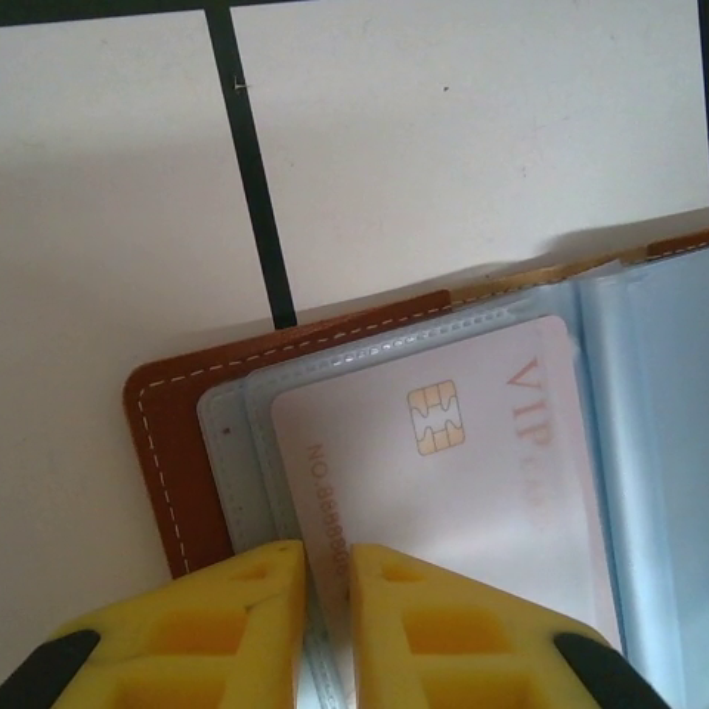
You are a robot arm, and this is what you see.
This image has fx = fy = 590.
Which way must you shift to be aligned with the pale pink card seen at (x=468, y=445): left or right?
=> right
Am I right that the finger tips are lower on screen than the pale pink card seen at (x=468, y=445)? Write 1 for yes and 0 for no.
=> 1
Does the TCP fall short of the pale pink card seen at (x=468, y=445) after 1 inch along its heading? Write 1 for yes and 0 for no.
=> 0
